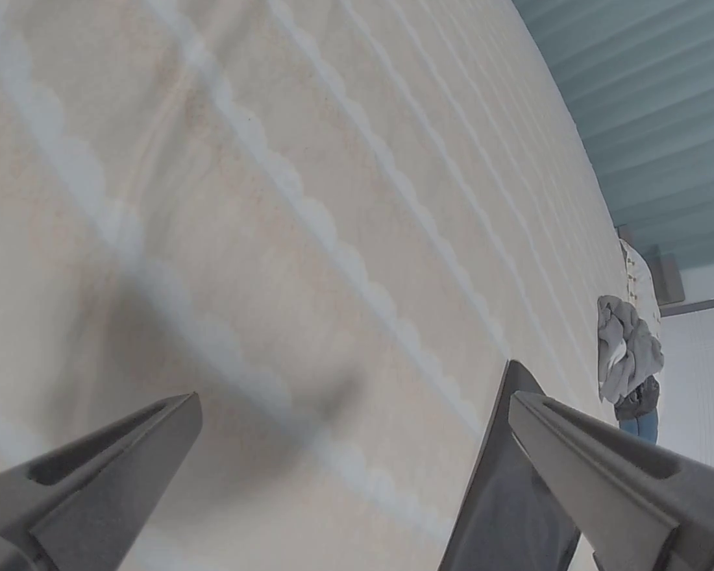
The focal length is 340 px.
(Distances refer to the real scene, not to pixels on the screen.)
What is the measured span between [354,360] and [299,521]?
0.08m

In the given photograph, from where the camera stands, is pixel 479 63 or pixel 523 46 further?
pixel 523 46

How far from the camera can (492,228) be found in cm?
30.3

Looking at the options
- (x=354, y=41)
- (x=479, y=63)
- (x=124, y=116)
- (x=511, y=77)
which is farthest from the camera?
(x=511, y=77)

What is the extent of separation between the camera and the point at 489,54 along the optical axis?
1.398 feet

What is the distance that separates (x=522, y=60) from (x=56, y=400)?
0.89m

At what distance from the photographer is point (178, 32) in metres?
0.12

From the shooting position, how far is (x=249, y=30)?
0.484ft

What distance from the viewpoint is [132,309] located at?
0.343 feet

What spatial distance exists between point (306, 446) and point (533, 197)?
41.9 cm

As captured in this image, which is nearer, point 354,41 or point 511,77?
point 354,41

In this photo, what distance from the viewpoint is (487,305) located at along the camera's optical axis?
10.76 inches

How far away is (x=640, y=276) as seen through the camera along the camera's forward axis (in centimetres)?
112.8

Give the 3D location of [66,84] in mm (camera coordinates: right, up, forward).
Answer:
(-111, 72, 87)

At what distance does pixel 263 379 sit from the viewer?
0.445ft

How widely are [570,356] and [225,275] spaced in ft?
1.56

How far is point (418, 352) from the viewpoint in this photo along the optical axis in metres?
0.20

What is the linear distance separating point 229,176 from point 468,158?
235mm

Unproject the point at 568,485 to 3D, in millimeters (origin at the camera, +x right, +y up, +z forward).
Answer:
(49, -48, 67)

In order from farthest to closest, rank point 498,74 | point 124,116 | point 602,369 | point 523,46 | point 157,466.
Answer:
point 523,46 → point 602,369 → point 498,74 → point 124,116 → point 157,466

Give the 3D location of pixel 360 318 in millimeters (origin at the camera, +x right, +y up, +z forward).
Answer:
(2, -18, 177)

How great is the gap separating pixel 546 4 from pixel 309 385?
1.61m

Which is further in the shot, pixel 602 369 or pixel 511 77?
pixel 602 369
